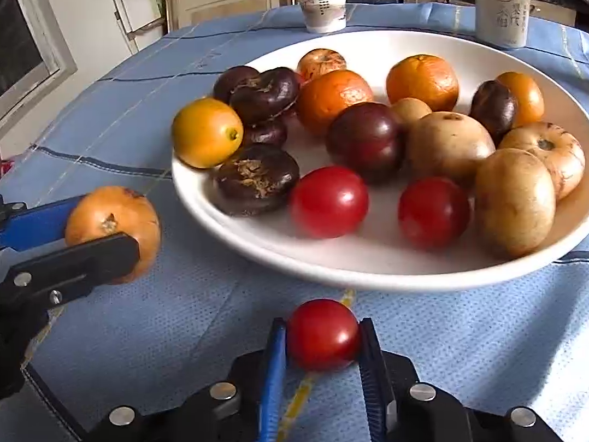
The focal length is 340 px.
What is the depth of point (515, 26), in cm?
27.2
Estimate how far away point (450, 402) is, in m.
0.07
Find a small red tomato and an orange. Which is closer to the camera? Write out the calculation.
Small red tomato: at (432, 207), depth ≈ 12.4 cm
Orange: at (423, 76), depth ≈ 17.5 cm
Comparison: 12.4 < 17.5
Answer: small red tomato
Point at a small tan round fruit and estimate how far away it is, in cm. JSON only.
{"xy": [514, 190], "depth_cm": 10.4}
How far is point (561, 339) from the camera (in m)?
0.11
